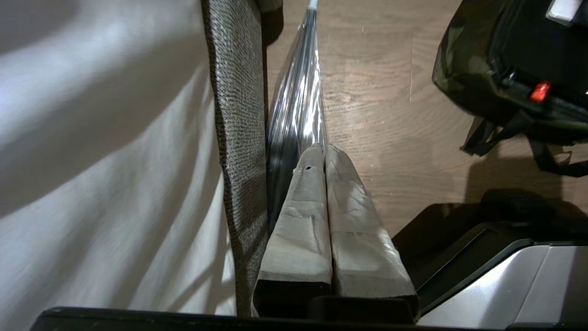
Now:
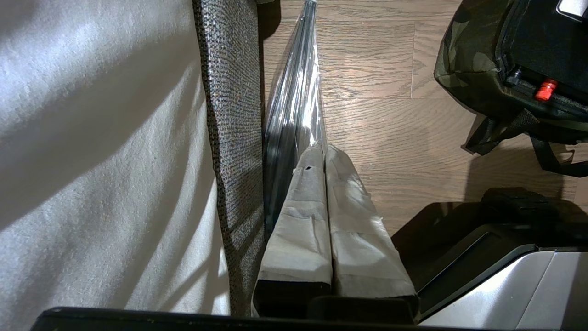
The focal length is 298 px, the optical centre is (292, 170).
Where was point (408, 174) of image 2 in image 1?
[408, 175]
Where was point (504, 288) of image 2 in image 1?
[502, 281]
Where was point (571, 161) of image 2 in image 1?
[569, 161]
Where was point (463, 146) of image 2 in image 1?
[462, 148]
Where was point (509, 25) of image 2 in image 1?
[502, 30]
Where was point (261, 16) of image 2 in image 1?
[264, 23]
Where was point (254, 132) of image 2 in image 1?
[258, 133]
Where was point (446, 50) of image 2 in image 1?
[443, 54]
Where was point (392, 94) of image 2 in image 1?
[392, 98]
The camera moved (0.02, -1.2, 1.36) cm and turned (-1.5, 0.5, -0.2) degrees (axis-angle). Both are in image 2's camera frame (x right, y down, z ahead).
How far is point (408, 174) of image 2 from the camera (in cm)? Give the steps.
Match in image 1: (408, 175)
Lens distortion: small
Without the rotation = (408, 175) rotated by (1.5, -0.5, 0.2) degrees = (405, 168)
Disparity in y = 168 − 174 = -6 px, too small to triangulate
Estimated depth ≈ 57.8 cm
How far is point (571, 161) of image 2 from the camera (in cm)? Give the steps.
Match in image 1: (569, 161)
Lens distortion: too large to triangulate
Estimated depth ≈ 54.6 cm
